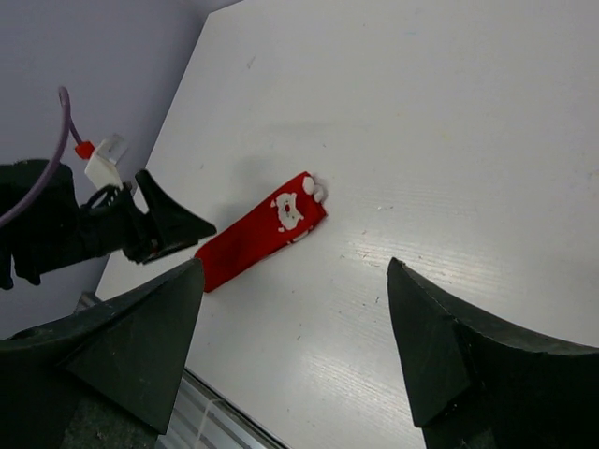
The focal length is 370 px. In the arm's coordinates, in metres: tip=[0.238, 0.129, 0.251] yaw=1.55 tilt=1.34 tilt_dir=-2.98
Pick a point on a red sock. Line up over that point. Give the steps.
Red sock: at (284, 219)
Spot straight below the gripper: (469, 329)
Error right in the image ≈ -0.208 m
Error up in the image ≈ 0.156 m
Image right, in the arm's axes = (cos(yaw), sin(yaw)) = (cos(1.55), sin(1.55)) = (0.021, 1.000)
Image up, in the arm's axes = (-sin(yaw), cos(yaw)) = (-1.000, 0.021)
Move = error right × image right + error up × image up = -0.208 × (0.021, 1.000) + 0.156 × (-1.000, 0.021) = (-0.160, -0.205) m
Target = tip + move = (0.238, 0.129) + (-0.160, -0.205) = (0.078, -0.076) m
Distance to move = √((-0.160)² + (-0.205)²) = 0.260 m
Lined up to begin with (within 0.02 m)? 0.260 ≥ 0.02, so no
